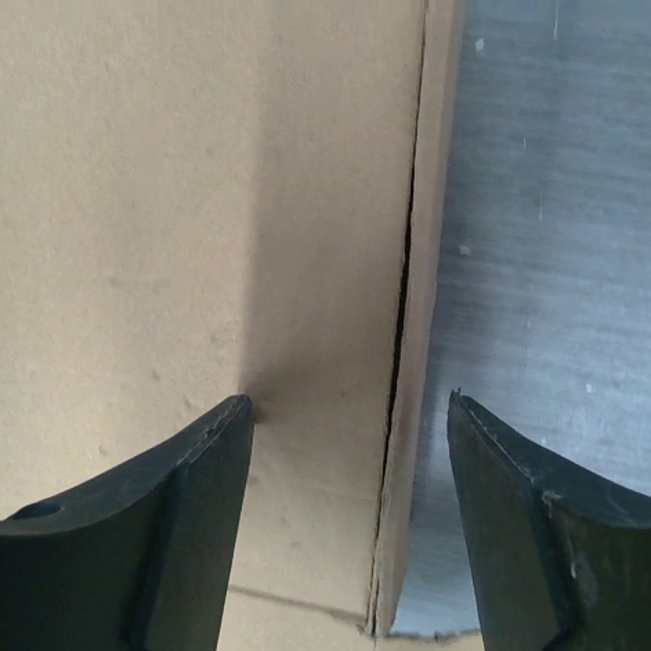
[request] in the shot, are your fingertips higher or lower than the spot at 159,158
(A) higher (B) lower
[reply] B
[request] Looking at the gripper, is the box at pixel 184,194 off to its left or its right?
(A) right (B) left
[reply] B
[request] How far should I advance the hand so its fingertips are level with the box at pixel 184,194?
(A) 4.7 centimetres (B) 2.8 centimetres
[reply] A
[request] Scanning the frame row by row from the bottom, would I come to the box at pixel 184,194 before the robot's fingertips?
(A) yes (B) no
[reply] B
